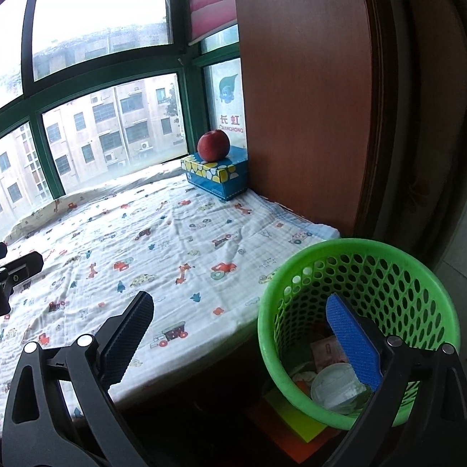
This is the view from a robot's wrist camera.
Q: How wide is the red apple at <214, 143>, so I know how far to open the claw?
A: 8.7 centimeters
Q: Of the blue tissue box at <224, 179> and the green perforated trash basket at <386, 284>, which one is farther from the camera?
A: the blue tissue box
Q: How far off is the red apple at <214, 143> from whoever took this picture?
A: 53.5 centimeters
